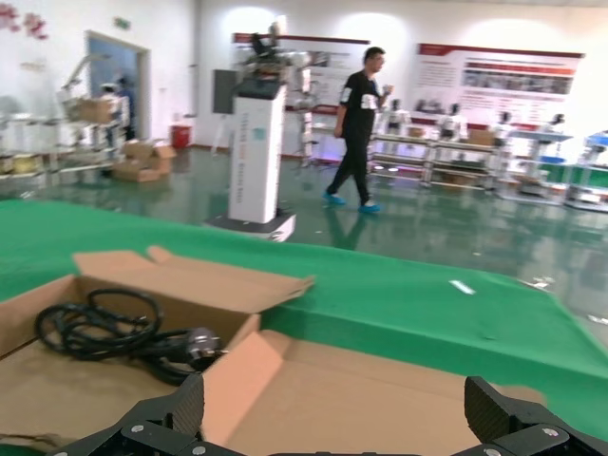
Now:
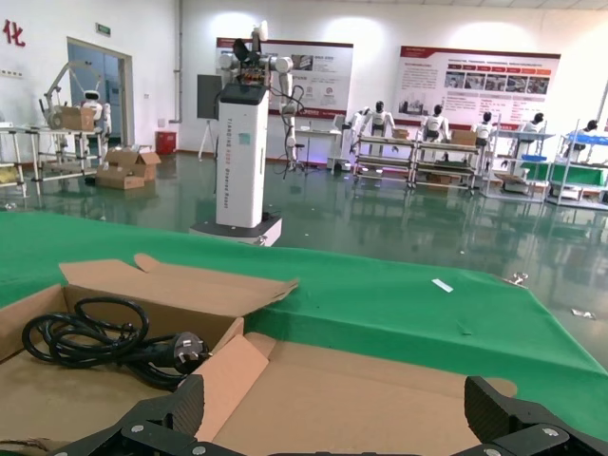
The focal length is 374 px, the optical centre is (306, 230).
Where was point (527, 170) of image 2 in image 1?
[545, 172]
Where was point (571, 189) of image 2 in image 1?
[590, 192]
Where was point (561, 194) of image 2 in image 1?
[580, 197]
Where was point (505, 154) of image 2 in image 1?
[523, 155]
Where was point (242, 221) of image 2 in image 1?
[255, 217]
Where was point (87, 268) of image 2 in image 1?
[101, 259]
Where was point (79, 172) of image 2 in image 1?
[95, 164]
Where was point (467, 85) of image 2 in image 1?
[486, 84]
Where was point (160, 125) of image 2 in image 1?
[175, 120]
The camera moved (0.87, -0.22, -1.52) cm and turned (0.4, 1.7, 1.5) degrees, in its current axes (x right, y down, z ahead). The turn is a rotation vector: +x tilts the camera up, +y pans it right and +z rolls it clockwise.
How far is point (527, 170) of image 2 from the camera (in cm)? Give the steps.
In image 1: (545, 172)
Lens distortion: small
Without the rotation = (545, 172) rotated by (-0.4, -1.7, -1.5) degrees = (528, 170)
Shift in x = 528 − 527 = 1 px, too small to triangulate
Estimated depth ≈ 556.8 cm
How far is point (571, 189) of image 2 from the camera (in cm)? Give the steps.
In image 1: (590, 192)
Lens distortion: small
Without the rotation = (590, 192) rotated by (-0.4, -1.7, -1.5) degrees = (572, 188)
Shift in x = 572 − 571 = 1 px, too small to triangulate
Estimated depth ≈ 535.4 cm
